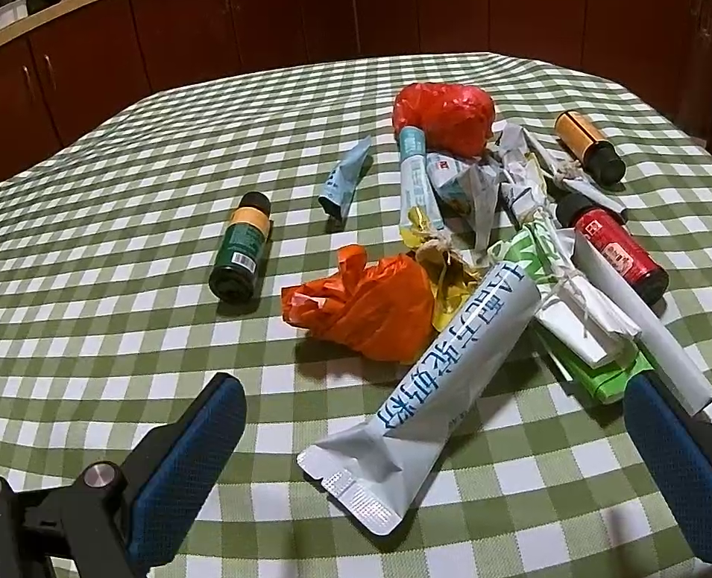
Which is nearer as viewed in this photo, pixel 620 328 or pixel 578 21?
pixel 620 328

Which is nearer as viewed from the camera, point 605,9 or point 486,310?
point 486,310

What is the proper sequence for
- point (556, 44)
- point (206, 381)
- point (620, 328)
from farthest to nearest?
point (556, 44) → point (206, 381) → point (620, 328)

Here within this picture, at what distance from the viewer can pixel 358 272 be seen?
0.591 ft

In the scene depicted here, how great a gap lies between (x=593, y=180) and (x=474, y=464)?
0.197 metres

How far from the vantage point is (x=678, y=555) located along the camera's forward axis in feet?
0.338

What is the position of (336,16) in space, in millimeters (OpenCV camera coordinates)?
(-129, -1198, 1793)

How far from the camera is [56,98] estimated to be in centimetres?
99.1

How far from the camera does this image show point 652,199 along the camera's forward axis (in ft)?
0.764

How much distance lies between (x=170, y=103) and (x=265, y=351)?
49.4 centimetres

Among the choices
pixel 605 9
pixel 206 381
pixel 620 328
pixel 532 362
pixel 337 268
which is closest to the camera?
pixel 620 328

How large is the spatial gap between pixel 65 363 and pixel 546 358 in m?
0.246

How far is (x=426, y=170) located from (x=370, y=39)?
78.61 inches

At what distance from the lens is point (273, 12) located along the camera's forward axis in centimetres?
150.0

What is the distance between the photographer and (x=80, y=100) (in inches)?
41.53

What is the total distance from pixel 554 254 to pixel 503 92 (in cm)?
26.0

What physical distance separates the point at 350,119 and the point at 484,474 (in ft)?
1.021

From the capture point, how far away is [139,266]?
0.268m

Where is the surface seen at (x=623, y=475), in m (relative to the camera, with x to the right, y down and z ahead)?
(0.089, 0.068, 0.131)

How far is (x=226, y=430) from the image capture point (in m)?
0.106

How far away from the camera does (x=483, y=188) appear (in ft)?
0.700

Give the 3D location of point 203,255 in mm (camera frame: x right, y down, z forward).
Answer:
(-92, -18, 265)

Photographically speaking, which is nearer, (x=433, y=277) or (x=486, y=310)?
(x=486, y=310)
